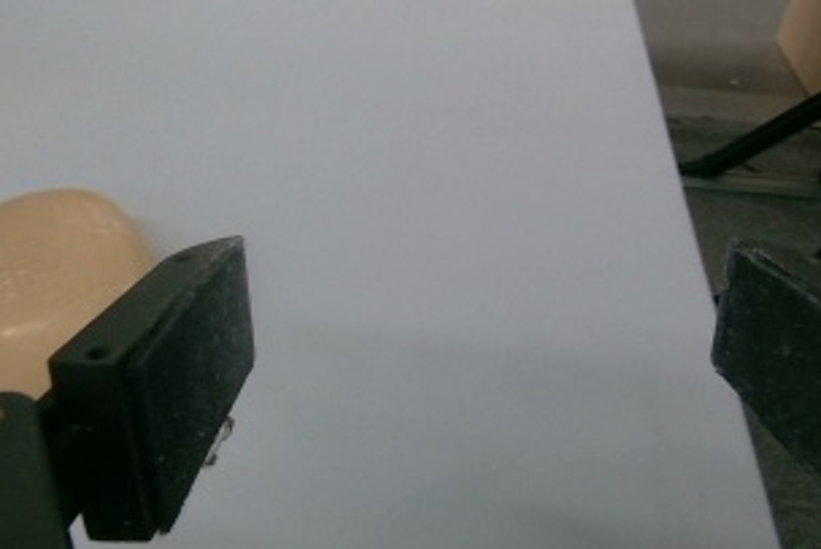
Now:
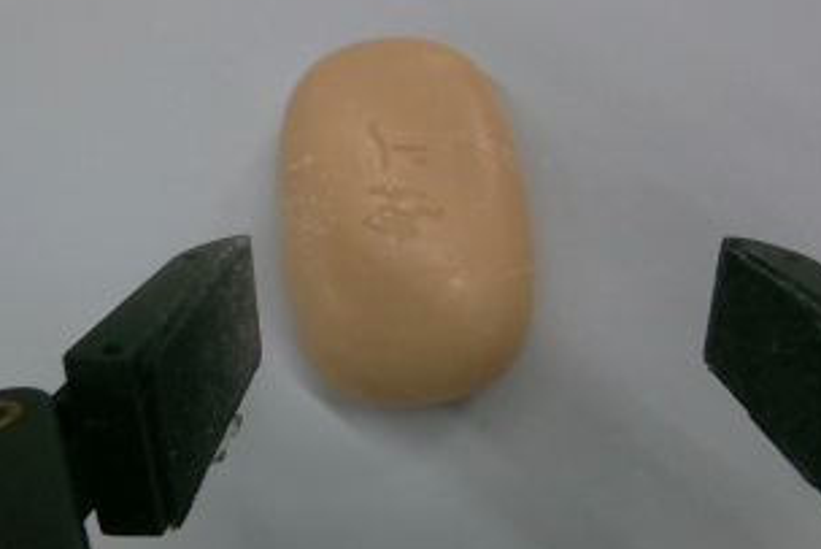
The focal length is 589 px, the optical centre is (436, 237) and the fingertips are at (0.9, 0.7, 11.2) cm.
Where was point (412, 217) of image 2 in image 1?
[31, 275]
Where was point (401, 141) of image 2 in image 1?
[21, 238]
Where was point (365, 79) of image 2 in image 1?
out of view
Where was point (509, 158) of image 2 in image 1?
[124, 229]
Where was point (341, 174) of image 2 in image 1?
out of view
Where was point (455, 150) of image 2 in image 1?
[69, 230]
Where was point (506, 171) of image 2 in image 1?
[118, 232]
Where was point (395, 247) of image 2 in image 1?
[16, 297]
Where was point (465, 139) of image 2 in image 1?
[80, 222]
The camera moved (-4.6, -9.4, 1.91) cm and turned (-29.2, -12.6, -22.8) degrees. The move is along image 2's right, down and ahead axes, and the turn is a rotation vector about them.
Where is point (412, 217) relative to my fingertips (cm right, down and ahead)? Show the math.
Same point in image 1: (31, 275)
Lens distortion: small
With the camera's turn undone = (31, 275) rotated by (29.2, 12.6, 22.8) degrees = (228, -173)
Shift in y = -173 - 217 = -390 px
Pixels from centre = -173 - 237 = -410 px
Depth = (focal length * move down - pixels from centre * move ahead) / shift = (589 * (-9.4) - (-410) * 1.91) / (-390) = (-5536.6 - (-783.1)) / (-390) = -4753.5 / (-390) = 12.2 cm
Right of the camera = (x - centre x) * depth / focal length = (412 - 436) * 12.2 / 589 = -0.5 cm
Down from the camera = (y - centre y) * depth / focal length = (217 - 237) * 12.2 / 589 = -0.4 cm
From the fingertips = (right, down, depth) - fingertips = (-0.5, -0.4, 12.2) - (0.9, 0.7, 11.2) = (-1.4, -1.1, 1.0) cm
Between the fingers? maybe
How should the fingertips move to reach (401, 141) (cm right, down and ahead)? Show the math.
Same point in image 1: (21, 238)
Lens distortion: small
With the camera's turn undone = (21, 238) rotated by (29.2, 12.6, 22.8) degrees = (224, -223)
Shift in y = -223 - 141 = -364 px
Pixels from centre = -223 - 237 = -460 px
Depth = (focal length * move down - pixels from centre * move ahead) / shift = (589 * (-9.4) - (-460) * 1.91) / (-364) = (-5536.6 - (-878.6)) / (-364) = -4658 / (-364) = 12.8 cm
Right of the camera = (x - centre x) * depth / focal length = (401 - 436) * 12.8 / 589 = -0.8 cm
Down from the camera = (y - centre y) * depth / focal length = (141 - 237) * 12.8 / 589 = -2.1 cm
From the fingertips = (right, down, depth) - fingertips = (-0.8, -2.1, 12.8) - (0.9, 0.7, 11.2) = (-1.7, -2.8, 1.6) cm
Between the fingers? no
